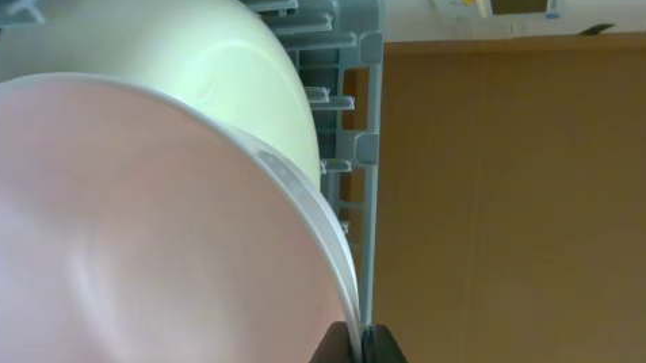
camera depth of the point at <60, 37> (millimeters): 166
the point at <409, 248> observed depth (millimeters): 637
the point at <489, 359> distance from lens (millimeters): 587
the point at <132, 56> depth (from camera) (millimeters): 170
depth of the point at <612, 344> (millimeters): 526
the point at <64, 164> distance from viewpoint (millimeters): 125
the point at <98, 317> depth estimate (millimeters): 146
